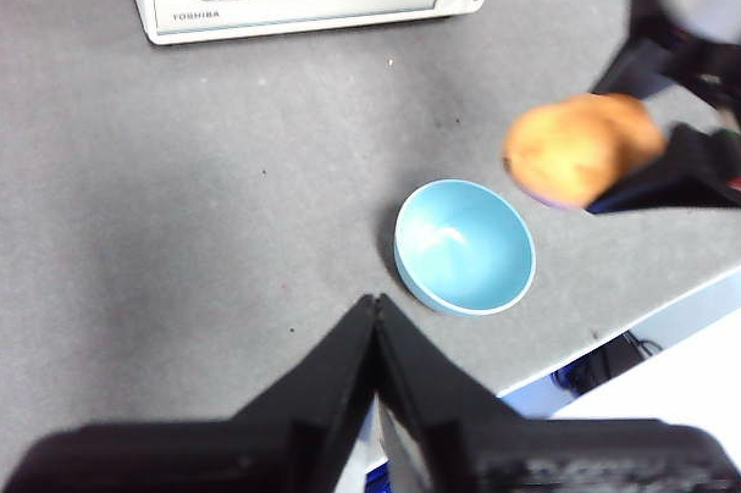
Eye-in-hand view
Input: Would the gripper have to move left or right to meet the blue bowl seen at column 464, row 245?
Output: right
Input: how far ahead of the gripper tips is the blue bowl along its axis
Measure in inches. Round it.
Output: 14 inches
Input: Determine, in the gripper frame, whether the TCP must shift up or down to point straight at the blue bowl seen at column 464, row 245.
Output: down
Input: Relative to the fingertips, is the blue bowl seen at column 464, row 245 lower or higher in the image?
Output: higher
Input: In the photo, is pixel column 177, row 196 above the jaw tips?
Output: yes
